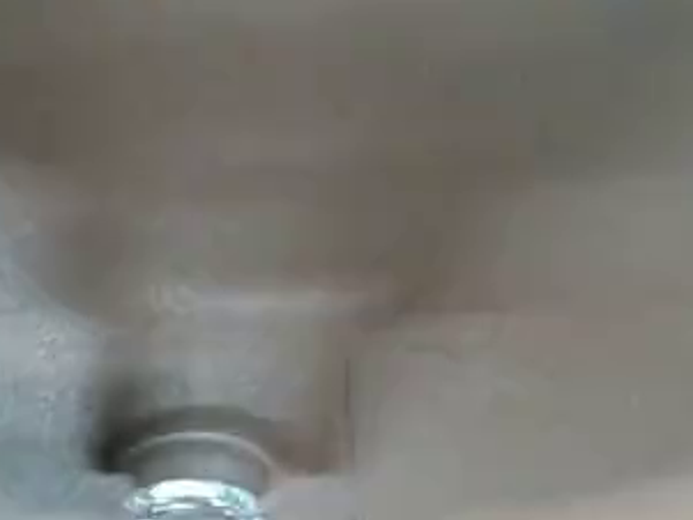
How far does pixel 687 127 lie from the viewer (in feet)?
0.36

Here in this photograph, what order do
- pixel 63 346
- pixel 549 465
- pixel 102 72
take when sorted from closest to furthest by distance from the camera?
pixel 102 72 → pixel 63 346 → pixel 549 465

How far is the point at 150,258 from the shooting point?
0.12 meters

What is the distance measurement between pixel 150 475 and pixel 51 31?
8.7 cm

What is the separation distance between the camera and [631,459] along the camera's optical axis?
159mm

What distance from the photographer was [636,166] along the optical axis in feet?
0.37

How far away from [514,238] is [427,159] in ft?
0.06

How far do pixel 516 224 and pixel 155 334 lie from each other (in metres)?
0.05

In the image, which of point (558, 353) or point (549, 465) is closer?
point (558, 353)

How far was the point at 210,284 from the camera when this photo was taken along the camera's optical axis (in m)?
0.12

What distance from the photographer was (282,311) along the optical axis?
12.7 centimetres

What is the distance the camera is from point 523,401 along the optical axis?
0.14m

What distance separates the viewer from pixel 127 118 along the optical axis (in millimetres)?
102

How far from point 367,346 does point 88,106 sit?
55mm

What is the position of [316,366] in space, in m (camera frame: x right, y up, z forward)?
(-0.005, -0.016, 0.136)

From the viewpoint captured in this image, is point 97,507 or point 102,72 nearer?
point 102,72

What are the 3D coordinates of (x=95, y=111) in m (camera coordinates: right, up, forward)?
(-0.029, 0.017, 0.100)

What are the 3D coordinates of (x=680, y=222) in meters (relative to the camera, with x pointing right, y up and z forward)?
(0.042, 0.005, 0.120)

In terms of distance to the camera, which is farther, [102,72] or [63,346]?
[63,346]

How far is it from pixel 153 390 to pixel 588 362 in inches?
2.63

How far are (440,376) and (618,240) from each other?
34 mm

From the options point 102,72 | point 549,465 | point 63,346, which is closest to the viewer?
point 102,72

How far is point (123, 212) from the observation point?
0.366 ft
